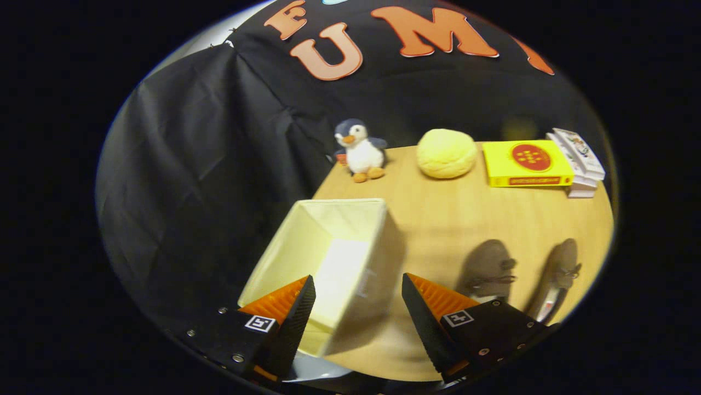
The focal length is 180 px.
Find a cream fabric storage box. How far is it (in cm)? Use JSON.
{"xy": [306, 242], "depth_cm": 36.3}
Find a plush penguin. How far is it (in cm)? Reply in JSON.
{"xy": [358, 148], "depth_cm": 54.3}
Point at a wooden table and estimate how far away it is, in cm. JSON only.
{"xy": [482, 214], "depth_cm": 33.1}
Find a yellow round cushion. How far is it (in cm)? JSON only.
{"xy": [446, 152], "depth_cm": 38.4}
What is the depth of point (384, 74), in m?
0.50
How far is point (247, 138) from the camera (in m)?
0.74
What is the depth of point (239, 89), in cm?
60.0
